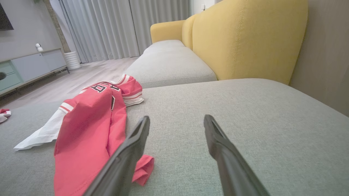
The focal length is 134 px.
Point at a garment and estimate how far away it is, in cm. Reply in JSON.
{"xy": [90, 120], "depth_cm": 24.7}
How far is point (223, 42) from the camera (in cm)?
63.1
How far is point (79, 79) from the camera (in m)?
2.230
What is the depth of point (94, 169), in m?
0.173
